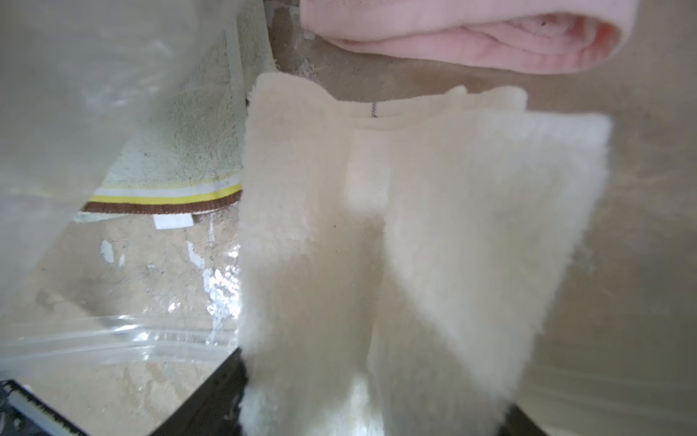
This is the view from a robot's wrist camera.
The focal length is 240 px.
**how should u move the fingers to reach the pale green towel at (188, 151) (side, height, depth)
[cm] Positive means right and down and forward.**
(-8.9, -5.8, 7.3)

